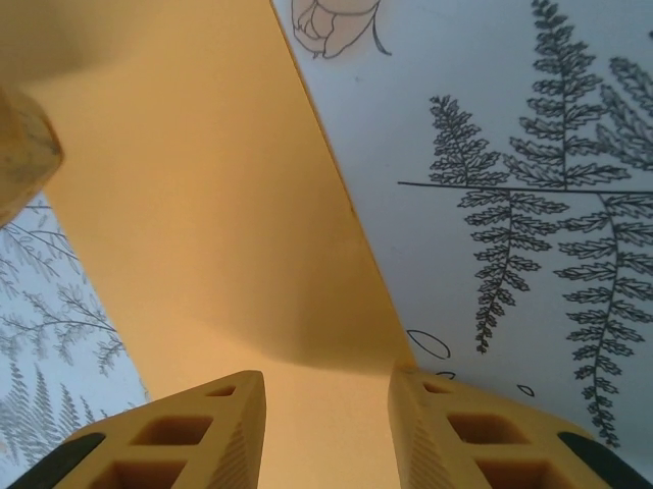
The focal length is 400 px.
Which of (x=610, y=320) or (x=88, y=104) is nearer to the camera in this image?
(x=610, y=320)

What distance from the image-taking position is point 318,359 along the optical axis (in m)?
0.100

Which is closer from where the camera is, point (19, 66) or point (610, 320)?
point (610, 320)

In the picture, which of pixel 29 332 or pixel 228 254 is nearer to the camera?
pixel 228 254

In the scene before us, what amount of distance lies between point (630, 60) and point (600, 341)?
0.045m

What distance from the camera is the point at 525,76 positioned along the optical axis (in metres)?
0.062

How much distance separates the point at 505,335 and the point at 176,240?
0.085 metres

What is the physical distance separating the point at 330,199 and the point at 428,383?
0.142 ft

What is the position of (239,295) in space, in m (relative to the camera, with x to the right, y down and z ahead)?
(-0.023, 0.014, 0.106)

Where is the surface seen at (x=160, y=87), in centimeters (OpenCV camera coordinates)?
(-4.0, -3.7, 9.5)

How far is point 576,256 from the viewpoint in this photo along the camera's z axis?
67mm

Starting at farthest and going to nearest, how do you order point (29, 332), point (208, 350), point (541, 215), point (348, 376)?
1. point (29, 332)
2. point (208, 350)
3. point (348, 376)
4. point (541, 215)

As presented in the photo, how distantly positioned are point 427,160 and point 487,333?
0.117 ft

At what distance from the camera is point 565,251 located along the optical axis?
67 mm

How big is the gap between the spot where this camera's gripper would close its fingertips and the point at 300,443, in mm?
32

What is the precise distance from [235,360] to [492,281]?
0.075 m

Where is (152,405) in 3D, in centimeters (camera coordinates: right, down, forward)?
(-3.2, 3.0, 7.4)

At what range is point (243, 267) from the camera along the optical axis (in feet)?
0.334

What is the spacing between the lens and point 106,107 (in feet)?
0.344

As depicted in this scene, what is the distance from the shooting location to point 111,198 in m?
0.116

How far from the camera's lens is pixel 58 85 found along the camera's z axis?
11.0cm

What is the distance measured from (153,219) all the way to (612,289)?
4.20 inches

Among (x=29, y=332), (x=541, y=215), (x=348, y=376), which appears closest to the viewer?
(x=541, y=215)

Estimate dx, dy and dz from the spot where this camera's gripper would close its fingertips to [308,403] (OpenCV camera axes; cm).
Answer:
(-0.6, 0.9, 1.4)

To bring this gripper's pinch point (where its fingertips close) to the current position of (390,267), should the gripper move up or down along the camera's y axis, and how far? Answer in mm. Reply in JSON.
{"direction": "up", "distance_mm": 29}

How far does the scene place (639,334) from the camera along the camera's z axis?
6.6 centimetres

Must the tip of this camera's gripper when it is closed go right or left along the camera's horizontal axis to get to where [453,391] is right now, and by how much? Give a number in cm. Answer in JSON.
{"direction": "right", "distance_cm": 2.4}
